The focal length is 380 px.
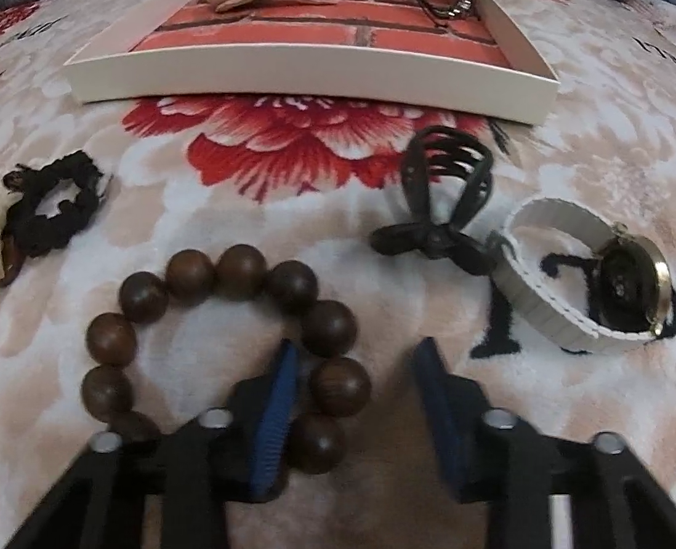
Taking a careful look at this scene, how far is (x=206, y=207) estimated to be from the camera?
16.0cm

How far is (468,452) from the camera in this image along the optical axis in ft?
0.219

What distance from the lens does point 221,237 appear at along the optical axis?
151 millimetres

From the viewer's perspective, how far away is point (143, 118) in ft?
0.663

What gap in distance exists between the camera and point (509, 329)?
0.129 metres

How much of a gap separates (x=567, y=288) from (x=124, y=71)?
0.278 metres

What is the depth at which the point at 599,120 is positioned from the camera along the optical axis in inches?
8.31

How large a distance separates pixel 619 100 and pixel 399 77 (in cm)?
21.0

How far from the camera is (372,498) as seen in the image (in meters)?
0.095

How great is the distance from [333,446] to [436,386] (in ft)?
0.104

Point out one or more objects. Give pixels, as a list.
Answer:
- wooden bead bracelet [226, 332]

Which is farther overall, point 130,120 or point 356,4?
point 356,4

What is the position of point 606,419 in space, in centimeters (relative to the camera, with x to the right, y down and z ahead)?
(9.5, 5.4, 10.3)

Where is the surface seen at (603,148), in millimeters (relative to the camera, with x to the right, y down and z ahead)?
(175, -80, 195)

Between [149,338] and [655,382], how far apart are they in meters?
0.200

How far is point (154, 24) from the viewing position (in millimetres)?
277

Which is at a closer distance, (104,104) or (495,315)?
(495,315)

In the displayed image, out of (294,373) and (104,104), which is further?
(104,104)
